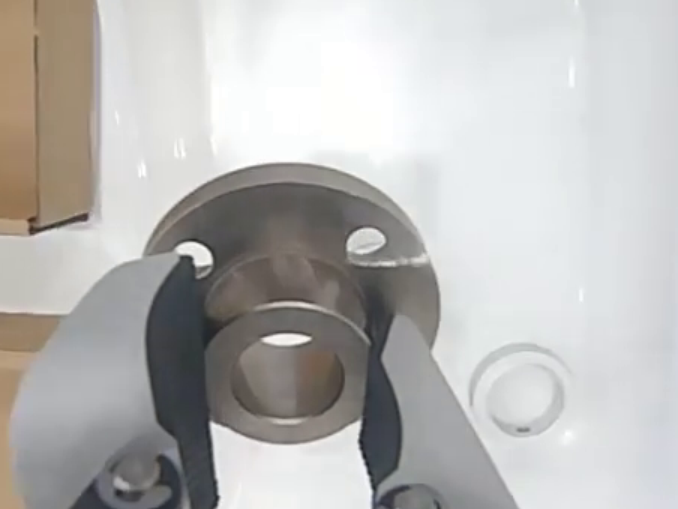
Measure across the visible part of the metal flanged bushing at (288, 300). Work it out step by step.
Actual size ~ 4.5 cm
Endpoints: (205, 333), (423, 248)
Size in pixels = sqrt((423 - 205)**2 + (333 - 248)**2) = 234 px
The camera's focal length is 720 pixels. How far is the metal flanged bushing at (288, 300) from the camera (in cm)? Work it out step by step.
Depth = focal length * actual size / size in pixels = 720 * 4.5 / 234 = 13.8 cm
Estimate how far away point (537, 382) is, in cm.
35.1
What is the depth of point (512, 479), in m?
0.367
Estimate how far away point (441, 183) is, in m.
0.336
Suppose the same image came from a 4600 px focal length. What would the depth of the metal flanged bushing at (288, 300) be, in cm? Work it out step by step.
Depth = focal length * actual size / size in pixels = 4600 * 4.5 / 234 = 88.5 cm
